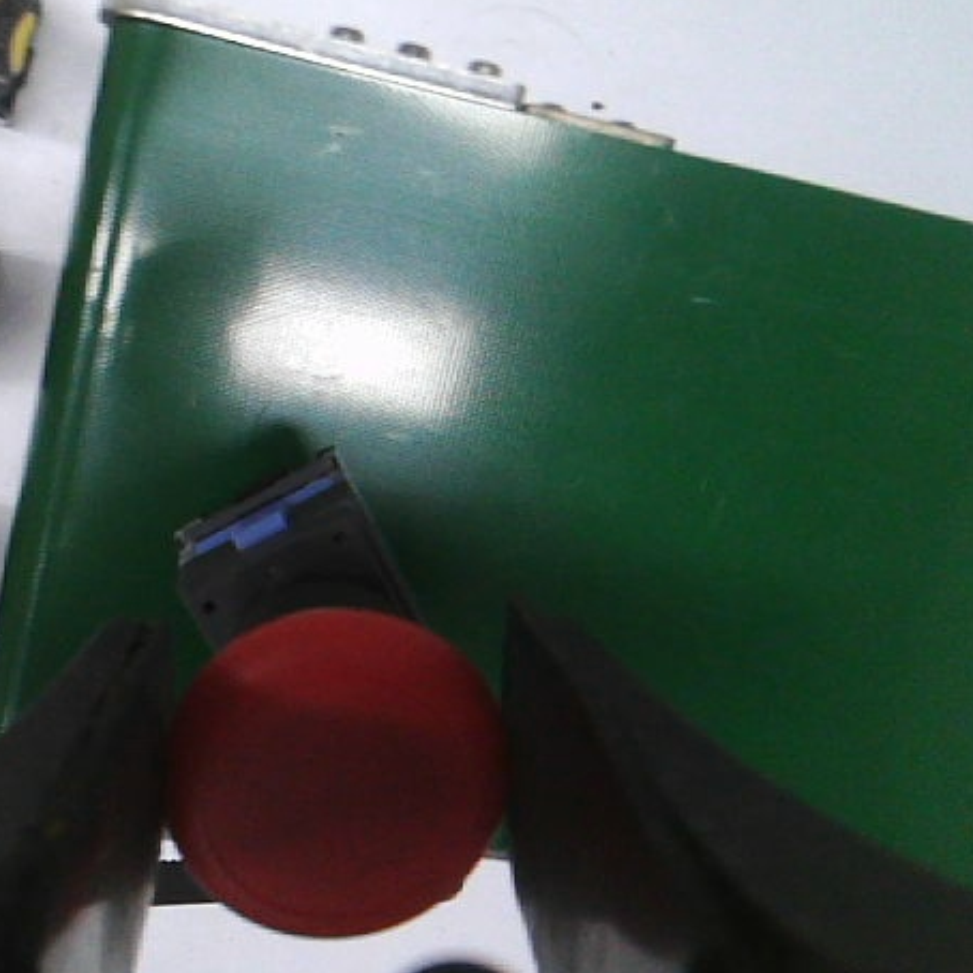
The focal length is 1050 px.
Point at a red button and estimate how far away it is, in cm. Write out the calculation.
Location: (337, 785)
Endpoints: (172, 772), (504, 772)
Span in the image = 504 - 172 = 332 px
Physical span ~ 3.7 cm
Depth = focal length * physical span / span in the image = 1050 * 3.7 / 332 = 11.7 cm
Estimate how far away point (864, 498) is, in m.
0.223
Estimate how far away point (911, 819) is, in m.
0.236
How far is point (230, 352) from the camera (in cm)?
20.1
